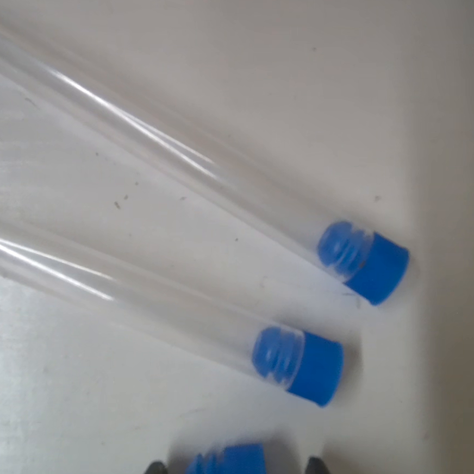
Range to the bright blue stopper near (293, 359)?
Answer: Roughly 9.4 cm.
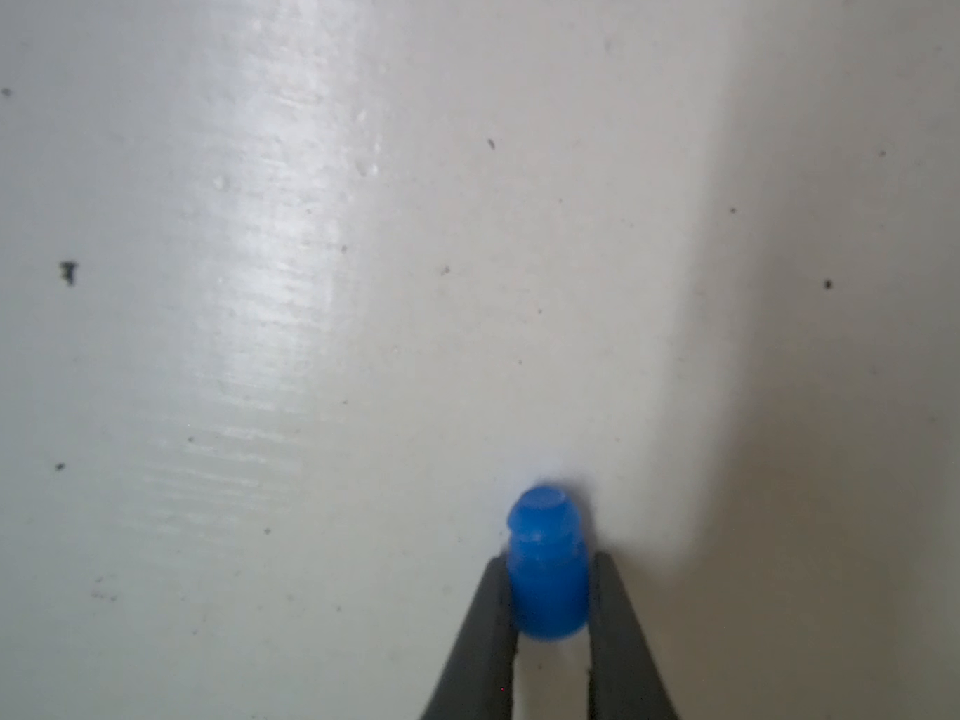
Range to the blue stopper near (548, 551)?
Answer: Roughly 8.5 cm.
